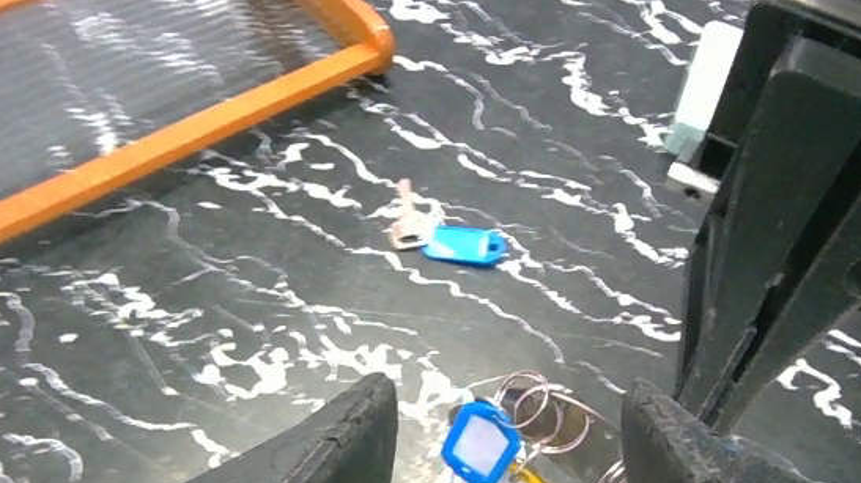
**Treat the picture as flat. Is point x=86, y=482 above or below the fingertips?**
below

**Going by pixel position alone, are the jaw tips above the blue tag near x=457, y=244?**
no

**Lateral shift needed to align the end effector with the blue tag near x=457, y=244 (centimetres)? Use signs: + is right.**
-3.2

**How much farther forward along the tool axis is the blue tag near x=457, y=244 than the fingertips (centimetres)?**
19.8

